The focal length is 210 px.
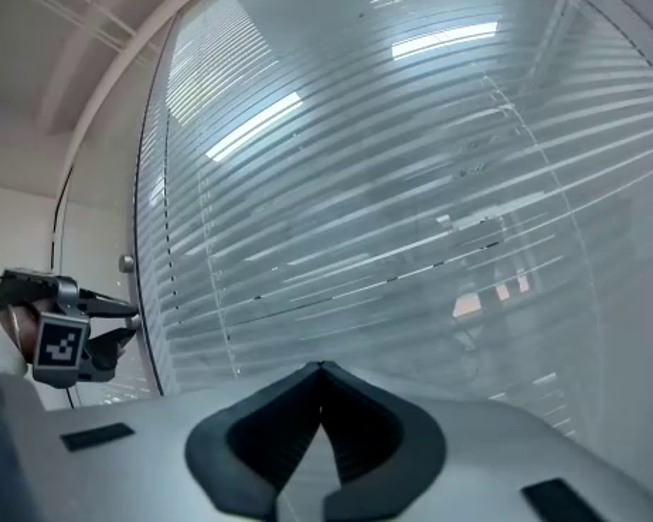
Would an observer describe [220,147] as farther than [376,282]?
Yes

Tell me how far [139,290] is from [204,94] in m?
0.338

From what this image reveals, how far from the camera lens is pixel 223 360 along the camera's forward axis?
21.5cm

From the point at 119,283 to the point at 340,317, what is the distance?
0.389 metres

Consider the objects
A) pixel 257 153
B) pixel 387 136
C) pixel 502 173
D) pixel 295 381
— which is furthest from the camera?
pixel 257 153

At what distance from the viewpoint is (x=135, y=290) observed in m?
0.272

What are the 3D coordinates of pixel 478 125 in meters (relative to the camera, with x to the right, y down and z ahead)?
(0.131, -0.116, 0.144)

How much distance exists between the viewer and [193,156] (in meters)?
0.256

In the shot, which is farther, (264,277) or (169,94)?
(169,94)

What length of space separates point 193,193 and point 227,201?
70mm

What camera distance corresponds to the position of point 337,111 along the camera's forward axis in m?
0.188

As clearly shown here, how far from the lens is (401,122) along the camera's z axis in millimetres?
167

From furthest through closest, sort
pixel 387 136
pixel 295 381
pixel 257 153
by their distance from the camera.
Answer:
pixel 257 153
pixel 387 136
pixel 295 381

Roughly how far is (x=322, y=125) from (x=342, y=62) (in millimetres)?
91

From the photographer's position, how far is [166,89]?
323mm

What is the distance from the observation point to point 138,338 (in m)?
0.263

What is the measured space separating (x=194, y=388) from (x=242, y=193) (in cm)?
25.5

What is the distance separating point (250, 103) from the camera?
0.752 ft

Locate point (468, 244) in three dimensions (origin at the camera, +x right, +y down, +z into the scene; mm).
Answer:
(107, -13, 146)

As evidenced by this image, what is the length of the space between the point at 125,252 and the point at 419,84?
48.7 cm

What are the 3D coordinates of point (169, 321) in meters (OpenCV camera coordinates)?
(-0.218, 0.085, 0.250)

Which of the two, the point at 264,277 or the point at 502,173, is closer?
the point at 502,173

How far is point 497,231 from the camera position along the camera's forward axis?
0.138 metres
